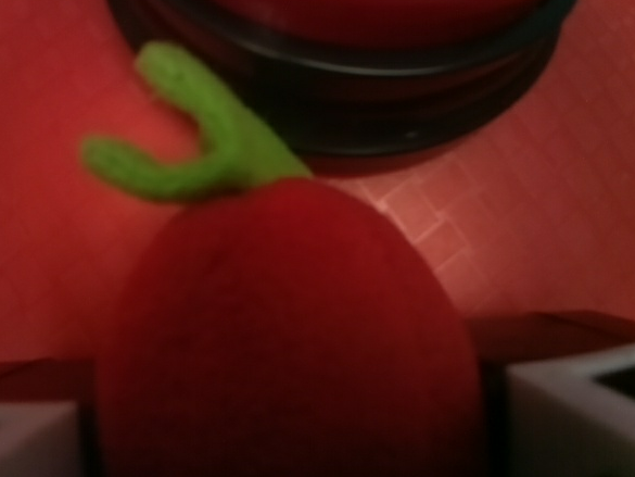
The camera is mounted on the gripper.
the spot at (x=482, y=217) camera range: 0.073 meters
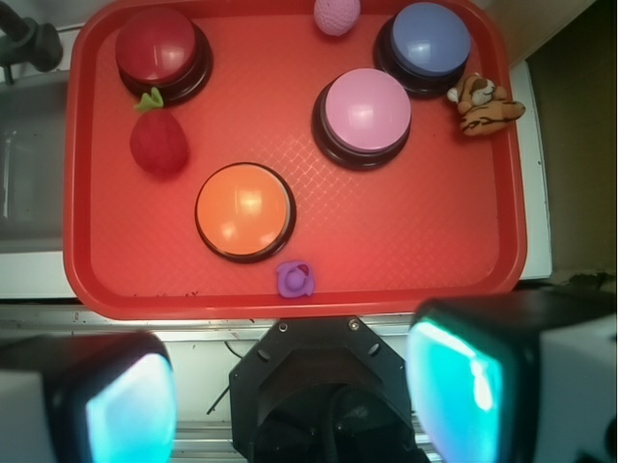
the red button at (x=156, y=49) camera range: 0.260 meters
